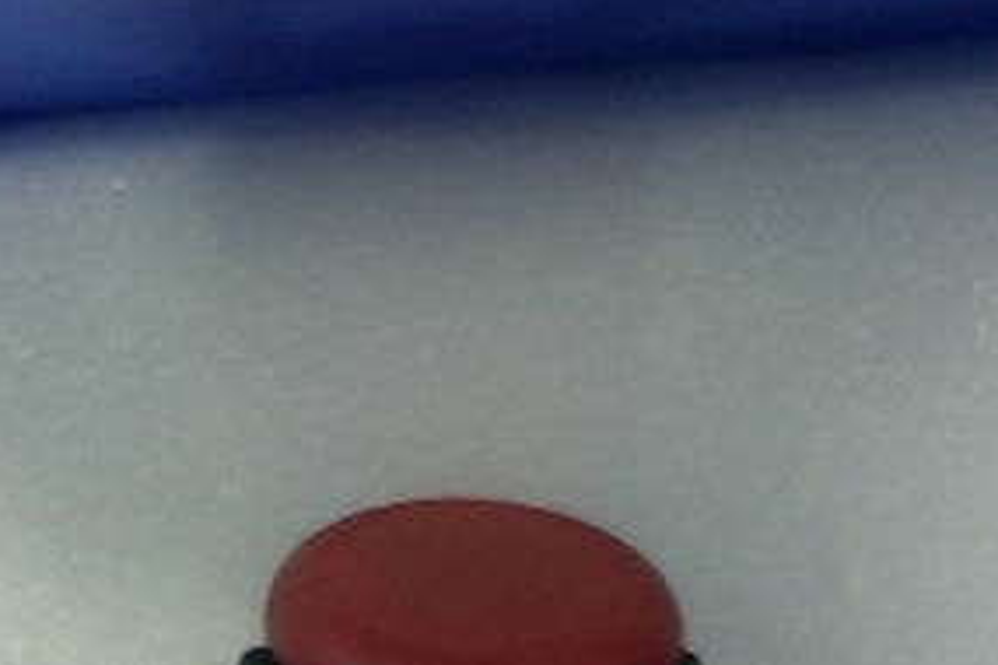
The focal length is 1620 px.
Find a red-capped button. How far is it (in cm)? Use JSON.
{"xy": [463, 628], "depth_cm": 14.1}
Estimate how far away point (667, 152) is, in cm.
16.3
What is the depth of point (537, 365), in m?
0.167
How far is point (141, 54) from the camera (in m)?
0.148
